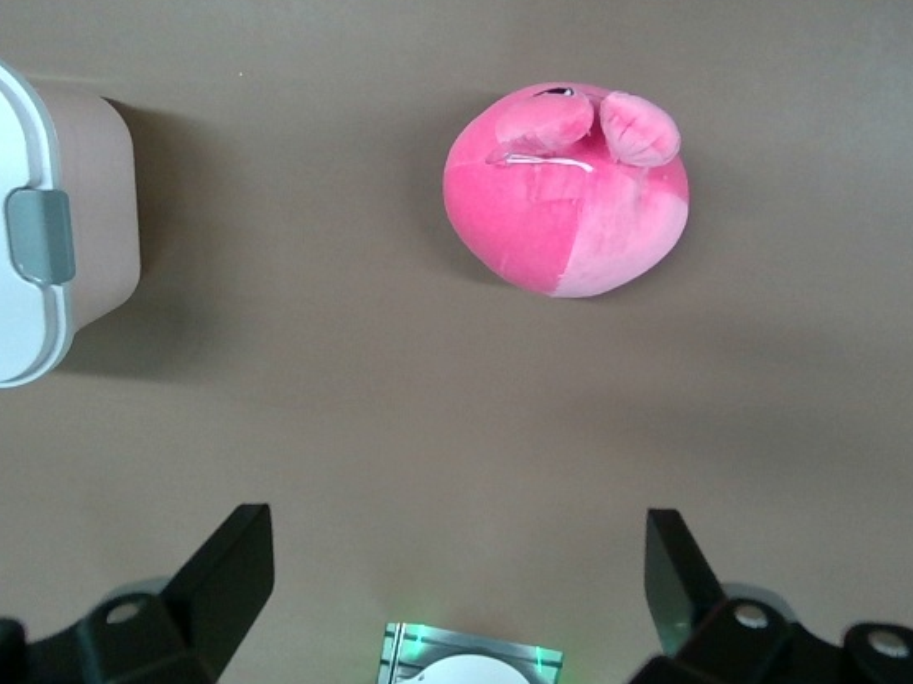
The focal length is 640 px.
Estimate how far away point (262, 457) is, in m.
0.639
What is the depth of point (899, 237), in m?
0.559
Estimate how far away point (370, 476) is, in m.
0.640
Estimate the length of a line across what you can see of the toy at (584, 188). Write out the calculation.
Actual span ≈ 18.3 cm
Edge pixels: (444, 202), (686, 178)
Span in the image = √((686 − 444)² + (202 − 178)²) = 243 px
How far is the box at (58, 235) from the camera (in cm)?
47.3
